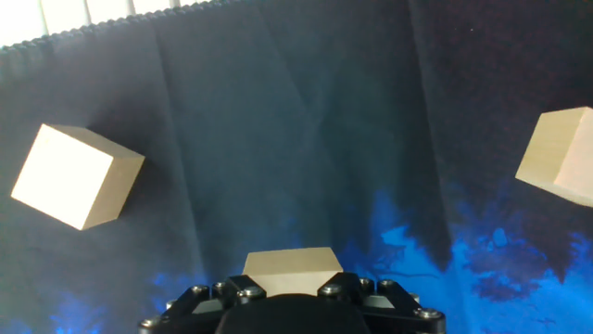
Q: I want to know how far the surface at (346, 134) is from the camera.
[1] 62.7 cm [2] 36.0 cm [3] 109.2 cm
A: [2] 36.0 cm
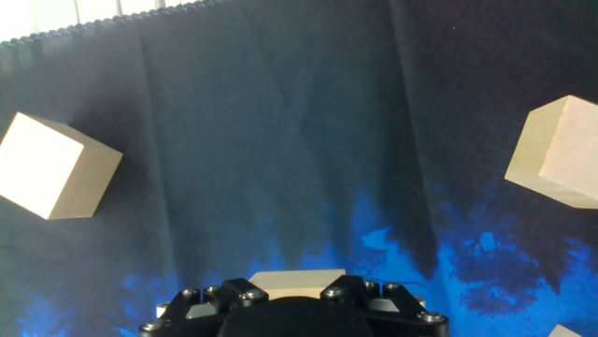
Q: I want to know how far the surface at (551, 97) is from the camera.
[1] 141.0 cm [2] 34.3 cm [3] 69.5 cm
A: [2] 34.3 cm
